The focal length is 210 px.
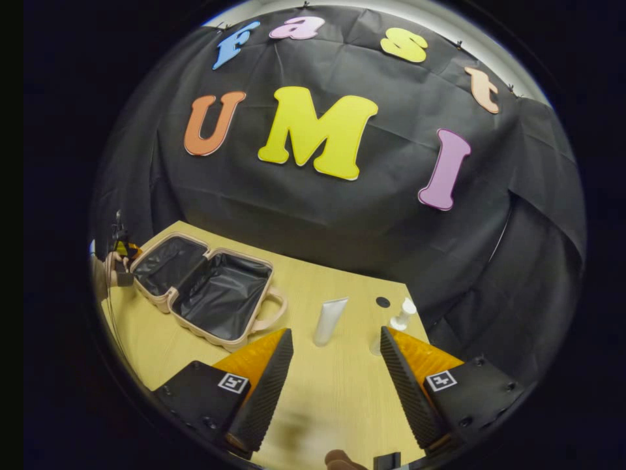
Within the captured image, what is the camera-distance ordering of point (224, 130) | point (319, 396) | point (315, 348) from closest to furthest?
1. point (319, 396)
2. point (315, 348)
3. point (224, 130)

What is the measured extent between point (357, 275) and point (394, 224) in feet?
0.901

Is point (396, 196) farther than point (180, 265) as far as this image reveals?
Yes

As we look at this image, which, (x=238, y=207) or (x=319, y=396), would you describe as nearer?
(x=319, y=396)

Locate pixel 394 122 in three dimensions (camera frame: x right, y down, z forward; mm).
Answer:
(261, -440, 594)

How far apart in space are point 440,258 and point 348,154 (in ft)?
1.970

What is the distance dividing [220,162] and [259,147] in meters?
0.176

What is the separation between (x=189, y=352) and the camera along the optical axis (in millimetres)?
358

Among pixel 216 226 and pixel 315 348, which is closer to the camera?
pixel 315 348

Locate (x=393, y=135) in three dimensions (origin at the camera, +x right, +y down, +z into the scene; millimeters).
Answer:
(258, -388, 615)

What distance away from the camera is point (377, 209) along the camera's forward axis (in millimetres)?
724

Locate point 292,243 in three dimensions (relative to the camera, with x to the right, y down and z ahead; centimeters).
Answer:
(-8.0, 3.4, 83.3)

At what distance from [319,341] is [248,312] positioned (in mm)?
195

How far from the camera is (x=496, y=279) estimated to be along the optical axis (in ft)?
2.348

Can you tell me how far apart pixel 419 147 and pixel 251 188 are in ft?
2.022

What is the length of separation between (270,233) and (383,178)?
47.6 centimetres

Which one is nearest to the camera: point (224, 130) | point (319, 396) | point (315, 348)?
point (319, 396)

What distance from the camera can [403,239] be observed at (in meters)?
0.763

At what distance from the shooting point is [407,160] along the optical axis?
0.636 meters

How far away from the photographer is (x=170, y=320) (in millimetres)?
420

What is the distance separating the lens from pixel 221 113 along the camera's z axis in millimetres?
651

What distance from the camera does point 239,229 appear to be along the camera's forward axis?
2.751ft

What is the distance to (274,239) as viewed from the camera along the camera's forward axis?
0.835 m
